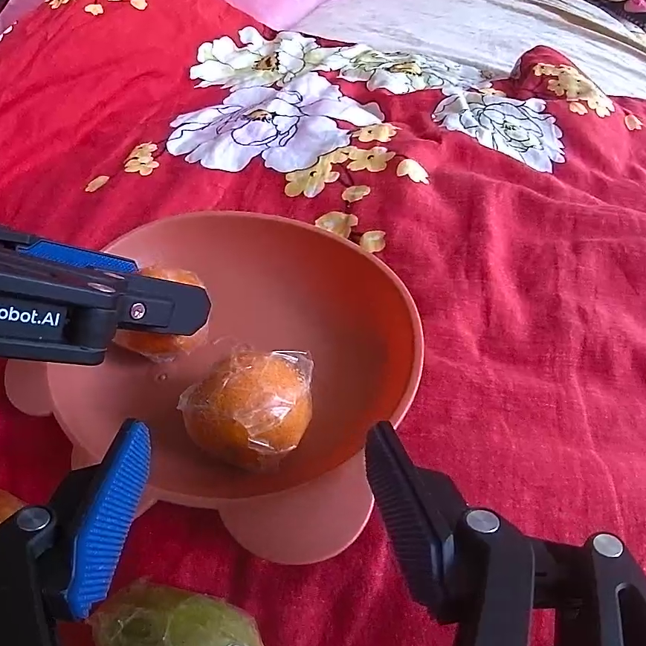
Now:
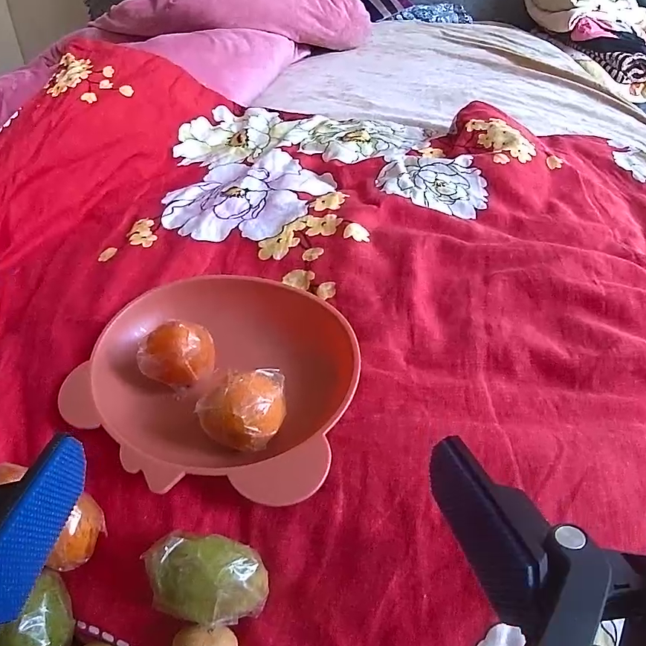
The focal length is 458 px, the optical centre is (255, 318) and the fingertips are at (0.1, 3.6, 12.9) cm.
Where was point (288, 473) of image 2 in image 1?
[308, 519]
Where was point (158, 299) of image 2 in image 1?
[151, 237]
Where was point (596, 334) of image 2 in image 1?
out of view
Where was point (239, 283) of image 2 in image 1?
[258, 223]
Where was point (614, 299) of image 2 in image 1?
out of view
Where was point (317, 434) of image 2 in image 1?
[354, 458]
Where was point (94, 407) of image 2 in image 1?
[46, 386]
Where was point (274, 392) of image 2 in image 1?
[297, 389]
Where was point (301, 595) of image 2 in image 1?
out of view
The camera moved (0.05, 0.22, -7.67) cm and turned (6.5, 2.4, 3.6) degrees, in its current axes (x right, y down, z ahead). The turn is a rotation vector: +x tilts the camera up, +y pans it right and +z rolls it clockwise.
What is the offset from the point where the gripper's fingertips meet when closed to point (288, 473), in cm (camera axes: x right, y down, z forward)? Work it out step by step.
Match in image 1: (308, 519)
Lens distortion: noticeable, but triangulation still works here
With the camera's turn undone = (308, 519) rotated by (-6.5, -2.4, -3.6) degrees = (306, 580)
Parallax in y = 580 - 473 = 107 px
Pixels from centre = 580 - 318 = 262 px
Depth = (focal length * move down - pixels from centre * move ahead) / parallax = (458 * 0.22 - 262 * (-7.67)) / 107 = (100.76 - (-2009.54)) / 107 = 2110.3 / 107 = 19.7 cm
Right of the camera: about 1.5 cm
Down from the camera: about 7.0 cm
From the fingertips = (right, down, depth) - fingertips = (1.5, 7.0, 19.7) - (0.1, 3.6, 12.9) = (1.4, 3.4, 6.8) cm
Between the fingers? no
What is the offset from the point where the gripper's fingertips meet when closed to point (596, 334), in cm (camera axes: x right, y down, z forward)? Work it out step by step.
Match in image 1: out of view, so can't triangulate
Depth: about 22.4 cm
Right of the camera: about 21.0 cm
Down from the camera: about 1.0 cm
From the fingertips = (right, down, depth) - fingertips = (21.0, 1.0, 22.4) - (0.1, 3.6, 12.9) = (20.9, -2.6, 9.5) cm
Between the fingers? no
